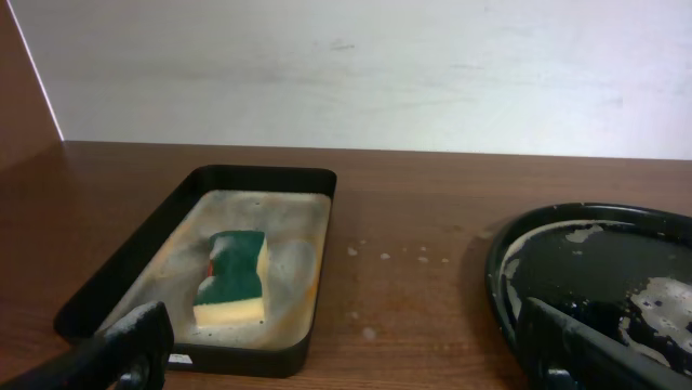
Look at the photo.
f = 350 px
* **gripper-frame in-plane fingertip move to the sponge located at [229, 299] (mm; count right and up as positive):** [-92, -123]
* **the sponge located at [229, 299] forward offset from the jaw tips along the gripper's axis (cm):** 14.1
